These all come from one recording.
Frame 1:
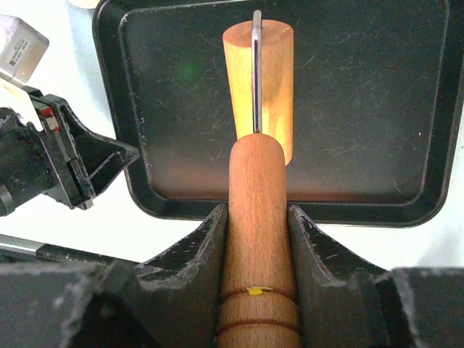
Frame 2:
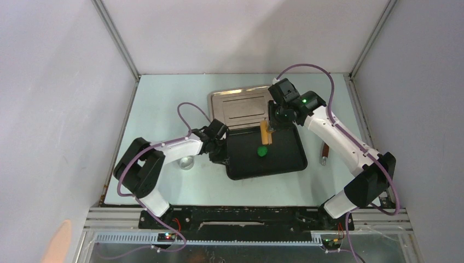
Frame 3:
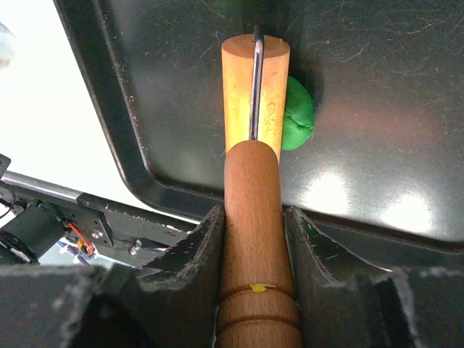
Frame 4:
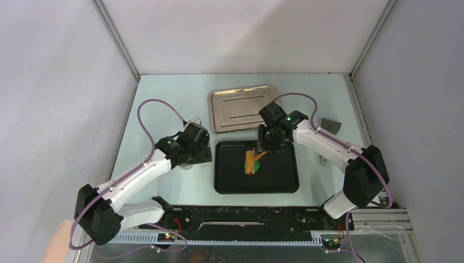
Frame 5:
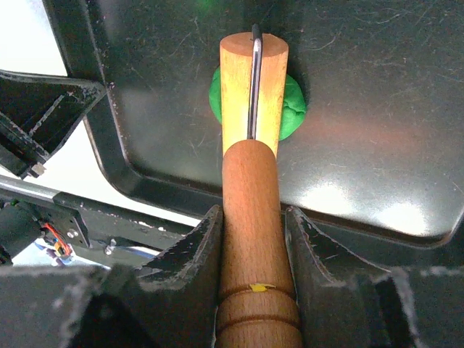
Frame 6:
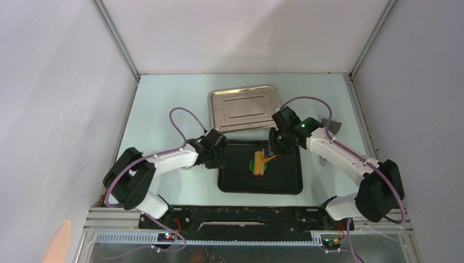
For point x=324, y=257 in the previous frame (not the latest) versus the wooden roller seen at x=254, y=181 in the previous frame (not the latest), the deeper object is the wooden roller seen at x=254, y=181 in the previous frame (not the latest).
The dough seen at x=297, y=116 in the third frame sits 0.204m from the camera.
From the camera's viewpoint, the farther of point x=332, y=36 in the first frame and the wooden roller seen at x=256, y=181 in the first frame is point x=332, y=36 in the first frame.
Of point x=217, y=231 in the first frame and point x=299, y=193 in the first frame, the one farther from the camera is point x=299, y=193 in the first frame.
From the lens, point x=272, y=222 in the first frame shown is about 0.124m away.
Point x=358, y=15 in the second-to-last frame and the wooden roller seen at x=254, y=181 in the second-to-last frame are 0.124m apart.
